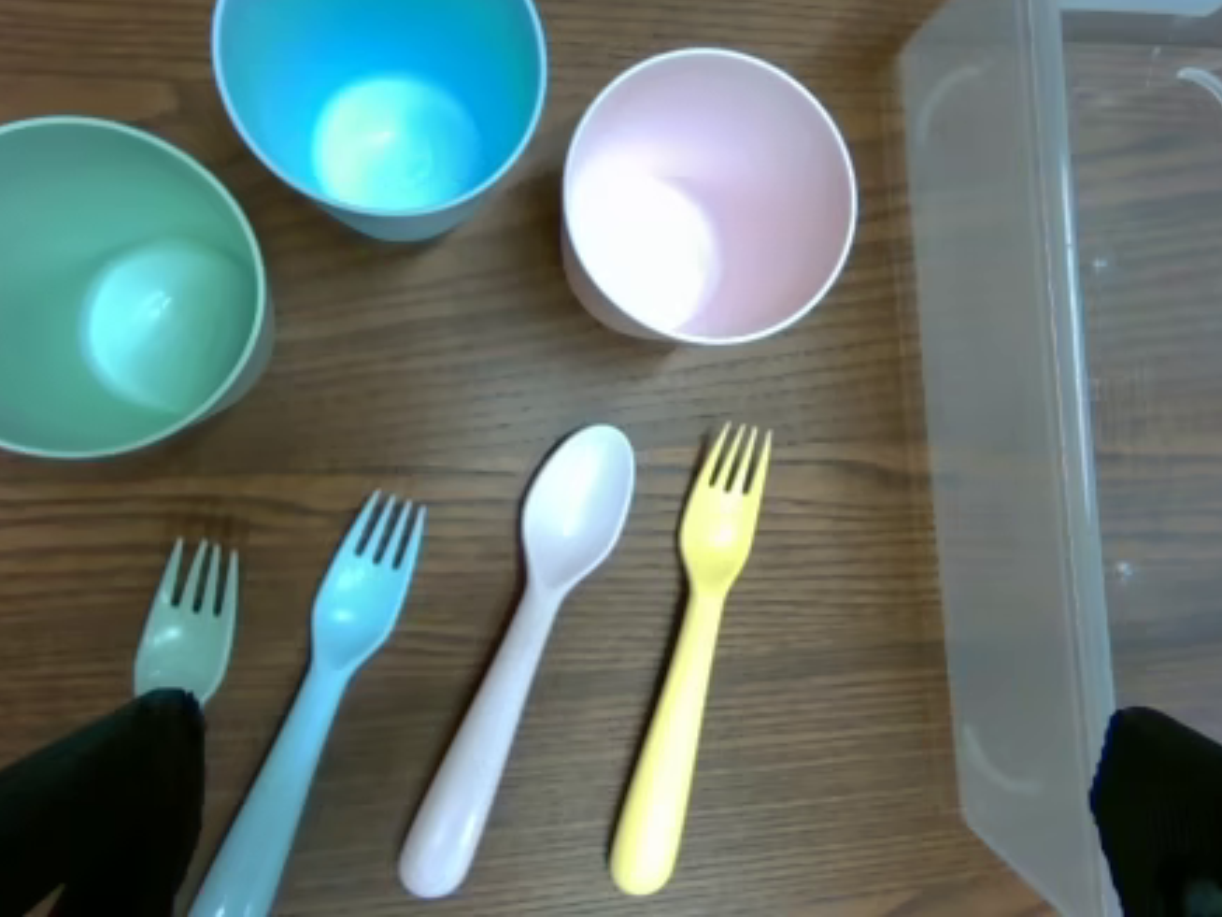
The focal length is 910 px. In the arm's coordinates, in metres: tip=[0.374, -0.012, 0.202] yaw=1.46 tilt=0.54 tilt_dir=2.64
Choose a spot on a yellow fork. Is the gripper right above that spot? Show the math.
Yellow fork: at (730, 480)
Where the gripper would land: (509, 538)
Offset right in the picture ~ 0.075 m
Offset up in the picture ~ 0.019 m
Picture right, in the arm's axes = (cos(yaw), sin(yaw)) = (cos(1.46), sin(1.46)) = (0.111, 0.994)
Picture up, in the arm's axes = (-sin(yaw), cos(yaw)) = (-0.994, 0.111)
Move = offset right * picture right + offset up * picture up = 0.075 * (0.111, 0.994) + 0.019 * (-0.994, 0.111) = (-0.011, 0.077) m
Target = tip + move = (0.374, -0.012) + (-0.011, 0.077) = (0.363, 0.065) m
Distance to move = sqrt((-0.011)**2 + 0.077**2) = 0.078 m
Lined up (within 0.02 m)? 0.078 >= 0.02, so no
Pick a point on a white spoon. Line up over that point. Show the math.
White spoon: at (581, 492)
Where the gripper would land: (509, 538)
Offset right in the picture ~ 0.022 m
Offset up in the picture ~ 0.016 m
Picture right, in the arm's axes = (cos(yaw), sin(yaw)) = (cos(1.46), sin(1.46)) = (0.111, 0.994)
Picture up, in the arm's axes = (-sin(yaw), cos(yaw)) = (-0.994, 0.111)
Move = offset right * picture right + offset up * picture up = 0.022 * (0.111, 0.994) + 0.016 * (-0.994, 0.111) = (-0.013, 0.024) m
Target = tip + move = (0.374, -0.012) + (-0.013, 0.024) = (0.361, 0.012) m
Distance to move = sqrt((-0.013)**2 + 0.024**2) = 0.027 m
Lined up to begin with (within 0.02 m)? 0.027 >= 0.02, so no
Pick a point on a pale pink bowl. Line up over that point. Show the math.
Pale pink bowl: at (713, 189)
Where the gripper would land: (509, 538)
Offset right in the picture ~ 0.062 m
Offset up in the picture ~ 0.115 m
Picture right, in the arm's axes = (cos(yaw), sin(yaw)) = (cos(1.46), sin(1.46)) = (0.111, 0.994)
Picture up, in the arm's axes = (-sin(yaw), cos(yaw)) = (-0.994, 0.111)
Move = offset right * picture right + offset up * picture up = 0.062 * (0.111, 0.994) + 0.115 * (-0.994, 0.111) = (-0.107, 0.074) m
Target = tip + move = (0.374, -0.012) + (-0.107, 0.074) = (0.267, 0.062) m
Distance to move = sqrt((-0.107)**2 + 0.074**2) = 0.130 m
Lined up to begin with (within 0.02 m)? 0.130 >= 0.02, so no
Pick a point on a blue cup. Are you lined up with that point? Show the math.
Blue cup: at (376, 29)
Where the gripper would land: (509, 538)
Offset right in the picture ~ -0.043 m
Offset up in the picture ~ 0.151 m
Picture right, in the arm's axes = (cos(yaw), sin(yaw)) = (cos(1.46), sin(1.46)) = (0.111, 0.994)
Picture up, in the arm's axes = (-sin(yaw), cos(yaw)) = (-0.994, 0.111)
Move = offset right * picture right + offset up * picture up = -0.043 * (0.111, 0.994) + 0.151 * (-0.994, 0.111) = (-0.155, -0.026) m
Target = tip + move = (0.374, -0.012) + (-0.155, -0.026) = (0.219, -0.038) m
Distance to move = sqrt((-0.155)**2 + (-0.026)**2) = 0.157 m
Lined up (within 0.02 m)? 0.157 >= 0.02, so no
